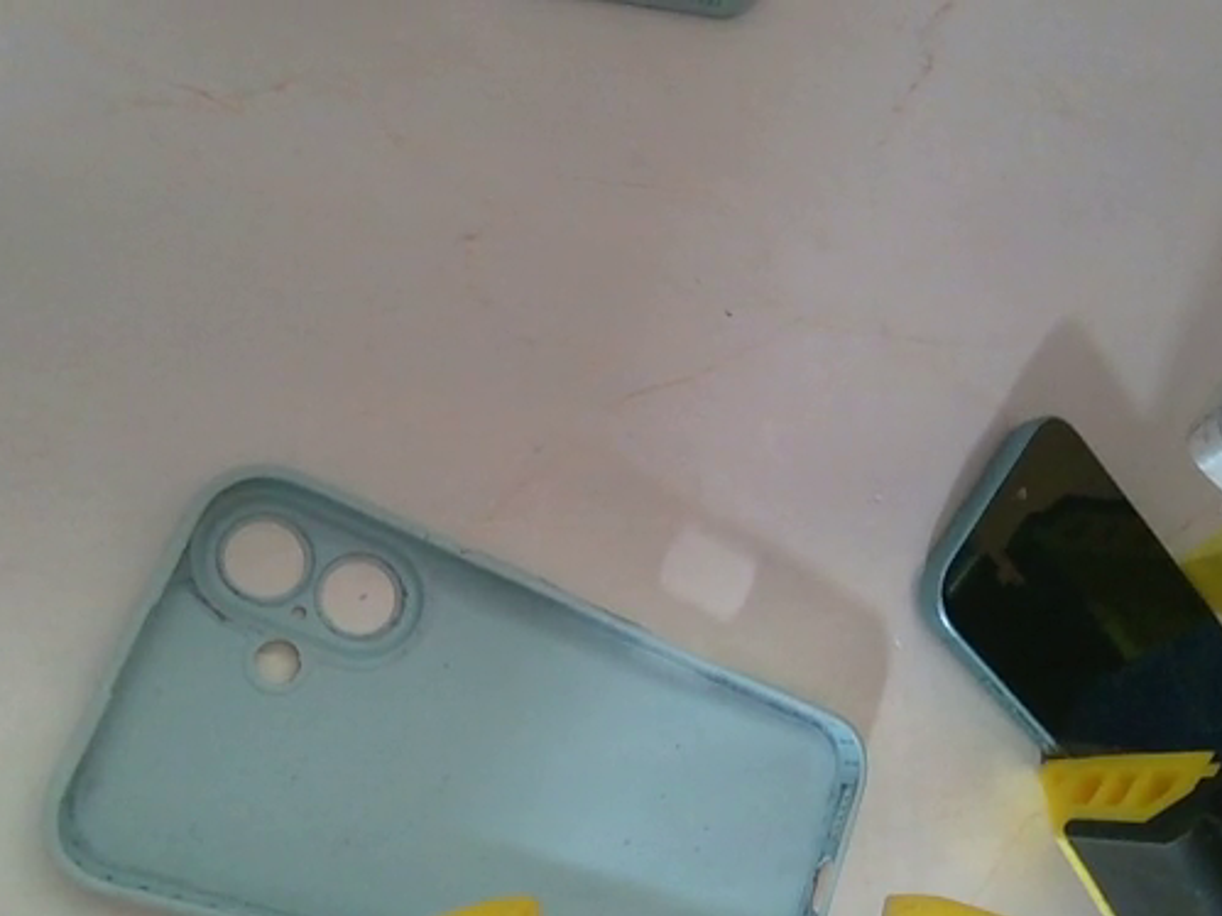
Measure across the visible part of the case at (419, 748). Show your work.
Real span ≈ 15.4 cm
Endpoints: (116, 660), (838, 871)
Span in the image = √((838 - 116)² + (871 - 660)²) = 752 px
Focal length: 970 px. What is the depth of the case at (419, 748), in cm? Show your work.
Distance from the camera = focal length × real span / span in the image = 970 × 15.4 / 752 = 19.9 cm
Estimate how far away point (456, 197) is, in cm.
19.4
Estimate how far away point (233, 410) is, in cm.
17.2
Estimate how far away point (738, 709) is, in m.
0.216
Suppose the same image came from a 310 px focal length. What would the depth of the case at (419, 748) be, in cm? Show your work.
Distance from the camera = focal length × real span / span in the image = 310 × 15.4 / 752 = 6.3 cm
